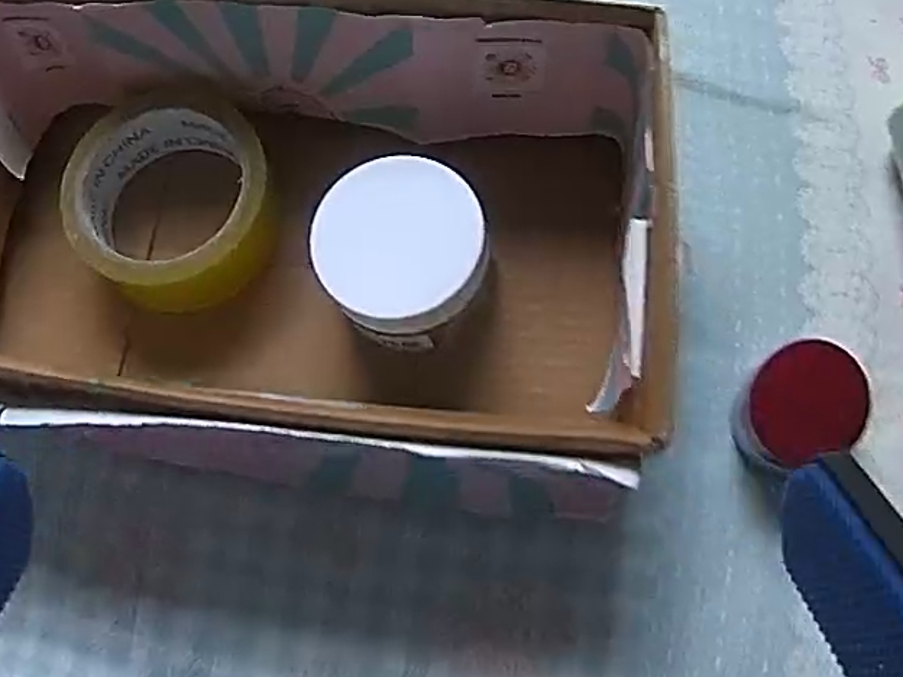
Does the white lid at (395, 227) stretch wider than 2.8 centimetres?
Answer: Yep
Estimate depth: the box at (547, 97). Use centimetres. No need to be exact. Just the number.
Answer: 37
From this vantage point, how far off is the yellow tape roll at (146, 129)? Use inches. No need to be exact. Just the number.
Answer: 16
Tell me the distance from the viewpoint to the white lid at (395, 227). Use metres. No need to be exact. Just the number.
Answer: 0.34
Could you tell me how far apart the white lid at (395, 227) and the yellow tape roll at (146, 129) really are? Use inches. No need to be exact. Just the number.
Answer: 5
